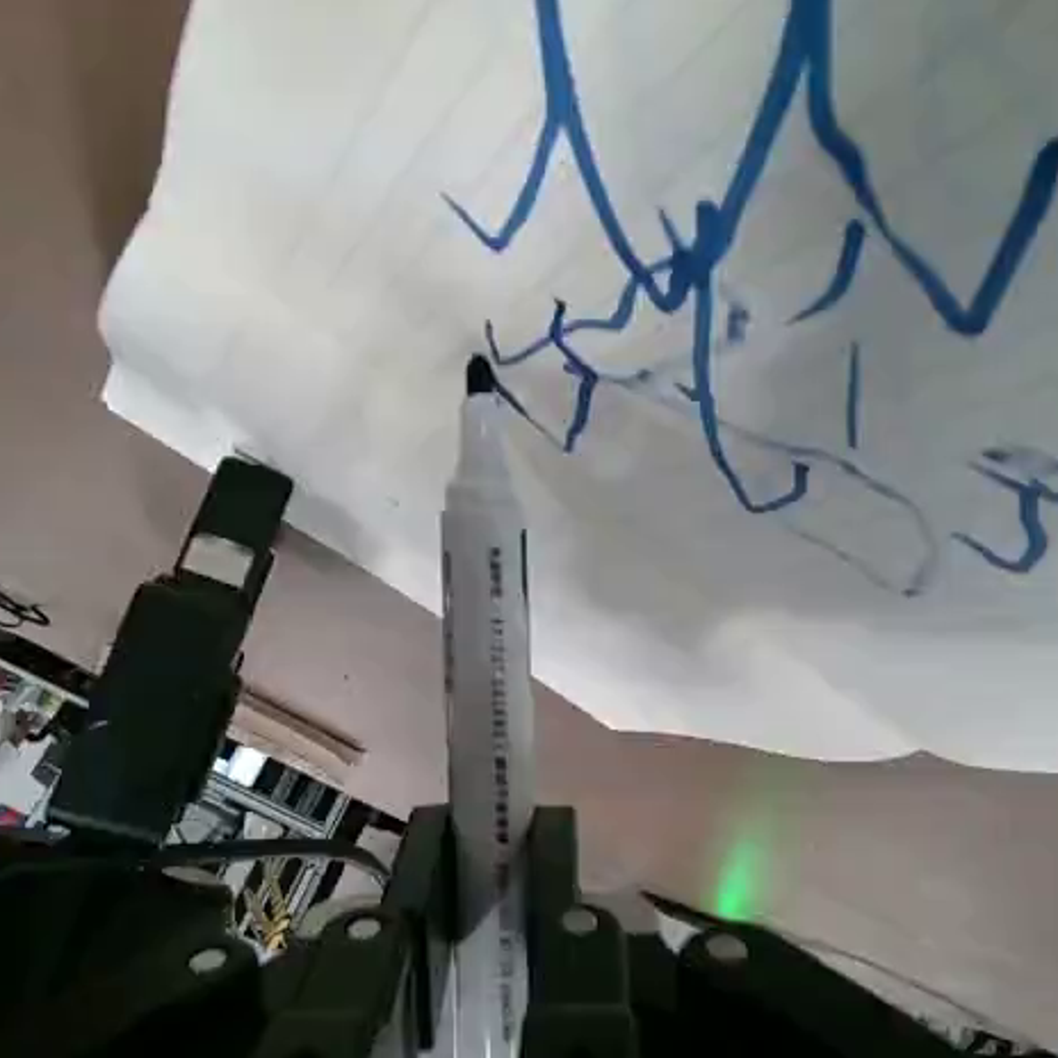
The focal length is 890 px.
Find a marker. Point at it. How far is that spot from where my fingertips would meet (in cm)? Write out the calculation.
Where the fingertips would meet: at (499, 842), depth: about 15.6 cm
Marker: at (486, 598), depth: about 14.1 cm
Forward = object depth - fingertip depth = 14.1 - 15.6 = -1.5 cm
Right of the fingertips: about -0.1 cm
Down from the fingertips: about -4.4 cm
Total distance = sqrt(forward^2 + right^2 + down^2) = sqrt((-1.5)^2 + (-0.1)^2 + (-4.4)^2) = 4.6 cm
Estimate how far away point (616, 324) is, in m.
0.130
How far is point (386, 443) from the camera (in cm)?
19.6
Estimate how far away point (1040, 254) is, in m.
0.093
